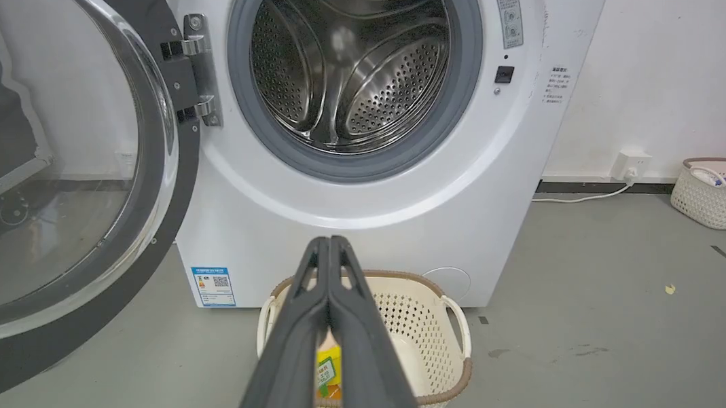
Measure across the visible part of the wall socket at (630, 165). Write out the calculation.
Physical size ≈ 11.0 cm
Edge pixels: (623, 181), (638, 149)
Size in the image = sqrt((638 - 623)^2 + (181 - 149)^2) = 35 px
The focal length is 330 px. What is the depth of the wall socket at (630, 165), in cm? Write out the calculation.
Depth = focal length * physical size / size in the image = 330 * 11.0 / 35 = 103.7 cm
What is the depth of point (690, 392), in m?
0.586
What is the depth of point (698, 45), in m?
0.884
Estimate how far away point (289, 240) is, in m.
0.579
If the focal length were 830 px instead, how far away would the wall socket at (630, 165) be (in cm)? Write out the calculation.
Depth = focal length * physical size / size in the image = 830 * 11.0 / 35 = 260.9 cm
